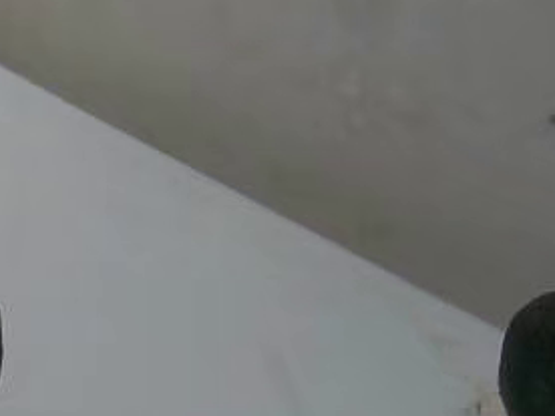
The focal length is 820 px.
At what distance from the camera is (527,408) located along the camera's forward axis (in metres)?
0.100

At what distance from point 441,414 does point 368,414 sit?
0.113 ft

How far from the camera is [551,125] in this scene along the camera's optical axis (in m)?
0.549

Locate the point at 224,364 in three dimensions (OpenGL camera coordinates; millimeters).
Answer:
(-21, -62, -319)

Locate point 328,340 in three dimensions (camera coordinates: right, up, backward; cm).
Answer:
(2.3, -5.9, -36.3)

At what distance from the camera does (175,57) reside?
0.769 m

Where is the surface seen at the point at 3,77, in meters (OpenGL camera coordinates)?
(-0.245, 0.117, -0.716)

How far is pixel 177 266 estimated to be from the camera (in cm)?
40.0

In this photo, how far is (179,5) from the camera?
2.497 ft

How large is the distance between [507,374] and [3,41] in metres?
0.804

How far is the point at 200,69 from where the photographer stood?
30.12 inches

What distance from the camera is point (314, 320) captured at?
380 mm

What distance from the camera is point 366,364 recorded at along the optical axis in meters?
0.351

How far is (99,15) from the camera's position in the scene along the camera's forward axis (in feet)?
2.561
